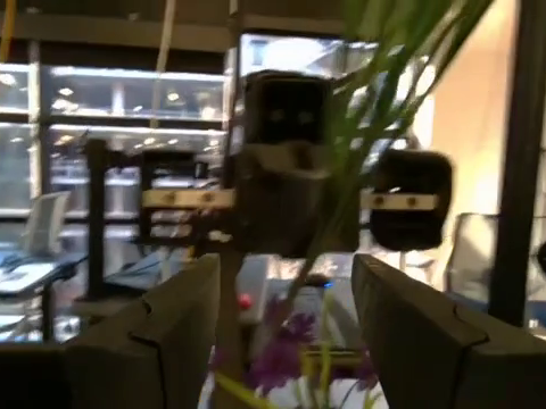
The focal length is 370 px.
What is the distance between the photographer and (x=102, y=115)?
284.0cm

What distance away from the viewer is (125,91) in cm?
288.1

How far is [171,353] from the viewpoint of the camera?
65 mm

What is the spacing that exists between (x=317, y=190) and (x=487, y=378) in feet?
0.440

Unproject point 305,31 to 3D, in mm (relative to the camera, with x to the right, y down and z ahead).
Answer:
(229, -1246, 2663)

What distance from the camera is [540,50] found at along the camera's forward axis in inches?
19.52

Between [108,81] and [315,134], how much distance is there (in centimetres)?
306.0

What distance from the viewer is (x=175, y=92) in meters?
2.986

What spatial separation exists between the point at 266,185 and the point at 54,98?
3.148 m

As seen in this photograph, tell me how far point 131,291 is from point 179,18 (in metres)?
2.501

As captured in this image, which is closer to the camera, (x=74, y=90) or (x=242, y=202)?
(x=242, y=202)

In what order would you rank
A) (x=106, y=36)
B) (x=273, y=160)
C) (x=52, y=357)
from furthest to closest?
(x=106, y=36), (x=273, y=160), (x=52, y=357)

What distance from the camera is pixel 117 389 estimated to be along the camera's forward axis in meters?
0.046

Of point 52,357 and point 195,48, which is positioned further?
point 195,48

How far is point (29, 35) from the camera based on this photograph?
2.568 meters

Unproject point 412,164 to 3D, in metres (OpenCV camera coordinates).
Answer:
(0.086, -0.025, 0.233)

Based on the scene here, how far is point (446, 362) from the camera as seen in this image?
0.072 m

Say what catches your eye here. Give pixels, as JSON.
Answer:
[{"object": "green stems", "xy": [347, 140]}]
